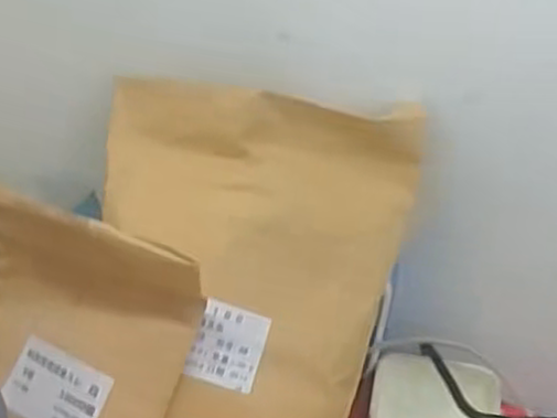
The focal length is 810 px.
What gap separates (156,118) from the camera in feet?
1.838

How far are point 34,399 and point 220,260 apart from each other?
0.154 metres

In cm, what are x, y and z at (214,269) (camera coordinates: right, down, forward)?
(-4.2, 4.0, 53.8)

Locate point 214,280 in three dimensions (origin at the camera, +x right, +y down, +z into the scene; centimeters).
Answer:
(-4.2, 4.7, 53.4)

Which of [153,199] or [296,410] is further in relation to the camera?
[153,199]

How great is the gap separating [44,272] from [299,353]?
170 millimetres

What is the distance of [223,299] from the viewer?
0.523 meters

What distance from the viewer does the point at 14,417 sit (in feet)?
1.443

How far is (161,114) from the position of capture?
1.837 ft

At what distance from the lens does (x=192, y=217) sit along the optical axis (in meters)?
0.547

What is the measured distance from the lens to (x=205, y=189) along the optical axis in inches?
21.54

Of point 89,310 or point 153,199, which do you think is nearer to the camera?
point 89,310

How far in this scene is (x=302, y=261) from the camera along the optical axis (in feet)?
1.752

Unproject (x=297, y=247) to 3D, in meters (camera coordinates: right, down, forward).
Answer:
(0.011, 0.025, 0.536)

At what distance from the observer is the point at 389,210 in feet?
1.776

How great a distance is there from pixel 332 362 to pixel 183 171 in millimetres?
161

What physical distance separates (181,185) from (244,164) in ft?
0.147

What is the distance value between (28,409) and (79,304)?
0.266 feet

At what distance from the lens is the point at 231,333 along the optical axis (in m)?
0.515

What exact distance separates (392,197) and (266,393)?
14.9cm
